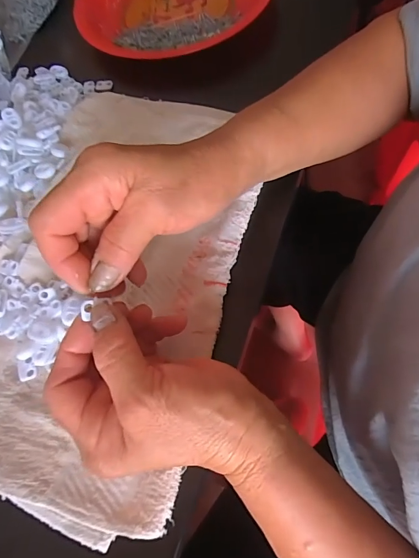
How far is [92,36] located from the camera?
0.408 metres

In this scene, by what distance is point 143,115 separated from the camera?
373 millimetres

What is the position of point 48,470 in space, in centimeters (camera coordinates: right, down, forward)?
(-10.3, 12.5, 27.1)

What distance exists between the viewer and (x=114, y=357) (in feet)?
0.681

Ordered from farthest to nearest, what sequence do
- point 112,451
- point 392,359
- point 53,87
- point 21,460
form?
1. point 53,87
2. point 21,460
3. point 392,359
4. point 112,451

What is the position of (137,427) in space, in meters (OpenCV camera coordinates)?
(-0.034, 0.073, 0.198)

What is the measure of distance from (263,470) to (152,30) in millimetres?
448

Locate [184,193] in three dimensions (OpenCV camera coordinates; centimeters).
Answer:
(-1.3, -4.7, 20.7)

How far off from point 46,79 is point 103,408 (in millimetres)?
382

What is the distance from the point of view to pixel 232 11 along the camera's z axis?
1.386ft

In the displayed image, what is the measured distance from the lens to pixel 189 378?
214 mm

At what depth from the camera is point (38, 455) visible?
0.906ft

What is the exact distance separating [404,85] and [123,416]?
1.013 ft

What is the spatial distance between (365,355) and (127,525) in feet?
0.632

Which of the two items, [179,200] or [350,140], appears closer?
[179,200]

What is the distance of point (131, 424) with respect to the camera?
0.198m

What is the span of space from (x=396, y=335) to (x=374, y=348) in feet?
0.091

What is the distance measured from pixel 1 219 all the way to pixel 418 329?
33.5cm

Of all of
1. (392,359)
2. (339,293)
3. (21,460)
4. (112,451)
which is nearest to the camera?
(112,451)

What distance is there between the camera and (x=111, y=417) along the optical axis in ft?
0.686

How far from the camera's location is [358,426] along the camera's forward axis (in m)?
0.295

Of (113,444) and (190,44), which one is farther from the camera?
(190,44)

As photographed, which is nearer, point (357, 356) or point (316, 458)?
point (316, 458)
